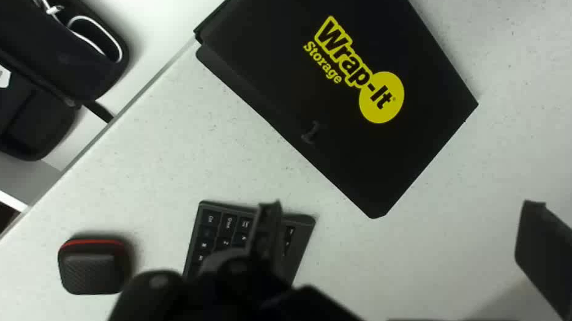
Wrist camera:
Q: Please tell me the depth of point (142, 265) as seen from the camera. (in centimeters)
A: 54.7 cm
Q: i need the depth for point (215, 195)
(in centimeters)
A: 51.3 cm
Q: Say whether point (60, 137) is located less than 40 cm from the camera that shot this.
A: no
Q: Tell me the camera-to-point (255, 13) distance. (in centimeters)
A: 38.8 cm
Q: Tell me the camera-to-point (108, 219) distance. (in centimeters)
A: 51.0 cm
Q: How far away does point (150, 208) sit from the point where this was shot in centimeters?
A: 51.0 cm
